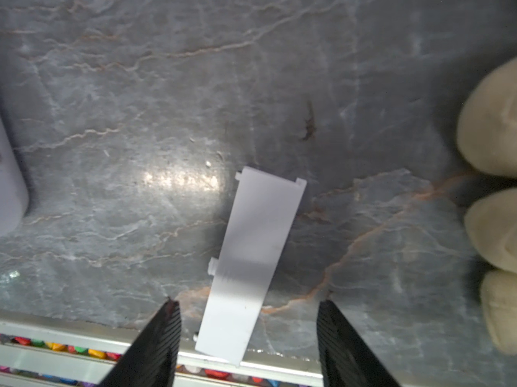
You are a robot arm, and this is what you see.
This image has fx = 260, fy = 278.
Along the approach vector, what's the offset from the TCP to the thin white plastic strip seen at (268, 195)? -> Approx. 0.024m.
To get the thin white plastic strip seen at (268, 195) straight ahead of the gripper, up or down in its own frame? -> Up.
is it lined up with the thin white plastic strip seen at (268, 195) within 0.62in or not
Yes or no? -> no
